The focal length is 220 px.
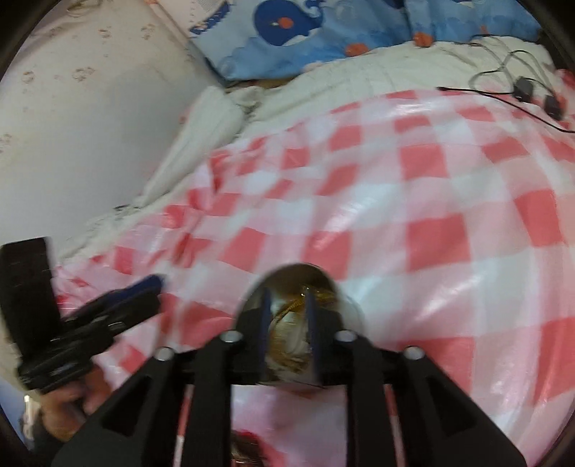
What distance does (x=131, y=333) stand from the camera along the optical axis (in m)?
0.31

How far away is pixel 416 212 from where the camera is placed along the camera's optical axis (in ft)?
0.60

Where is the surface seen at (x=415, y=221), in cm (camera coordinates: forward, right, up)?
(18.0, 11.7, 1.8)

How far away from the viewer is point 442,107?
0.791ft

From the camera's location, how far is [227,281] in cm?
24.1

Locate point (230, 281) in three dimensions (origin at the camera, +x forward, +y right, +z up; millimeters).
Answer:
(242, -65, -45)

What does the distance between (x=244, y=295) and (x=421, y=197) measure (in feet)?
0.70

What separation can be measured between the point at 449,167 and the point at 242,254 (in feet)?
0.86

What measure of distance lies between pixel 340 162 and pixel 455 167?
0.533 ft

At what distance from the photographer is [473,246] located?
0.13 m

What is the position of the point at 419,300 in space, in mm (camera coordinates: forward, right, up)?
(137, 95, -43)

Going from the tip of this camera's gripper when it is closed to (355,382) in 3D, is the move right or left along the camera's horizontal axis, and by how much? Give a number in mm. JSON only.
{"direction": "right", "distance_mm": 20}

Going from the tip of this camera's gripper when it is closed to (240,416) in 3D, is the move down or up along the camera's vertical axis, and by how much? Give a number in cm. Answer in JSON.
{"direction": "down", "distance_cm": 11.9}

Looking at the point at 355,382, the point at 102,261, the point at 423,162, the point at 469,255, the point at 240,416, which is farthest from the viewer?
the point at 102,261

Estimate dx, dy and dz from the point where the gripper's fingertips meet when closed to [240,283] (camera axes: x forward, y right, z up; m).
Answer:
(0.114, -0.055, -0.012)

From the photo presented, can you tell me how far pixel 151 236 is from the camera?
0.42 meters

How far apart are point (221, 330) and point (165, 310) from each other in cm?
11.3

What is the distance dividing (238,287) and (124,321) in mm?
144

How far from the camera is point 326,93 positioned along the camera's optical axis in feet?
1.65

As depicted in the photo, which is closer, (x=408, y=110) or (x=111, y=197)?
(x=408, y=110)

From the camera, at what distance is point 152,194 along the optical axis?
55.0 cm

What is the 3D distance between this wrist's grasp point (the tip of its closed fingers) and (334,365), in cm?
6.2

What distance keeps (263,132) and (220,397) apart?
1.827 feet

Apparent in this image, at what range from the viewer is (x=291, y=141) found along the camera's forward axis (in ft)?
1.35

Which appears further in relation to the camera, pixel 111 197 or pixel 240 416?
pixel 111 197

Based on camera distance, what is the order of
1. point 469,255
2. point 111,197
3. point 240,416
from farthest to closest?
1. point 111,197
2. point 240,416
3. point 469,255

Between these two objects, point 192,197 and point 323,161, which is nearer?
point 323,161
